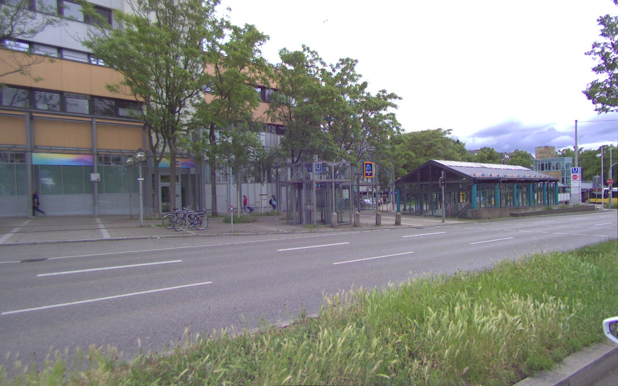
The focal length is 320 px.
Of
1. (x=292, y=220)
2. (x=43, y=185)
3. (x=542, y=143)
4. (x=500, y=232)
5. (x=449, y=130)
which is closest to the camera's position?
(x=500, y=232)

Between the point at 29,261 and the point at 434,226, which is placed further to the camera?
the point at 434,226

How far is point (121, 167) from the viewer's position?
2450cm

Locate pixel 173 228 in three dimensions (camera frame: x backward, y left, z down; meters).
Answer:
(-15.13, 6.57, 1.51)

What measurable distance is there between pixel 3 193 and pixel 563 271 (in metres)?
28.6

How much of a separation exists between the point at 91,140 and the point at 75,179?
9.54 feet

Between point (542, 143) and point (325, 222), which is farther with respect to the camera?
point (542, 143)

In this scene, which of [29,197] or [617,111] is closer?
[617,111]

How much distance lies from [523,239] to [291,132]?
661 inches

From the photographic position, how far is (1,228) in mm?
14604

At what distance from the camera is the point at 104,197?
2380cm

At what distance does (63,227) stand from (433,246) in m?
16.6

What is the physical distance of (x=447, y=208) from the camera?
2569 centimetres

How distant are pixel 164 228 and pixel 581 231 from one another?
18.5 meters

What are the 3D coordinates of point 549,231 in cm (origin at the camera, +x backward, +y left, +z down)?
(-1363, -1022, 148)

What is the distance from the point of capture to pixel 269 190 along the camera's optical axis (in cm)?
3087

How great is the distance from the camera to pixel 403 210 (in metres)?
29.8

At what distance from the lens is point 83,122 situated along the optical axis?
23.0m

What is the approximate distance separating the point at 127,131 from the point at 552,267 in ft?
89.5

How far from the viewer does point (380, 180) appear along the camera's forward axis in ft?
115

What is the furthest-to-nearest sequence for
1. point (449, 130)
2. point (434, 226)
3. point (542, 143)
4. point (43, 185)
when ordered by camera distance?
1. point (542, 143)
2. point (449, 130)
3. point (43, 185)
4. point (434, 226)

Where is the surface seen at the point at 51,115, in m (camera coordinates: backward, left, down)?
(-21.92, 17.98, -5.33)

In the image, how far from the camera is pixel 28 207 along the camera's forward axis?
19.3 metres
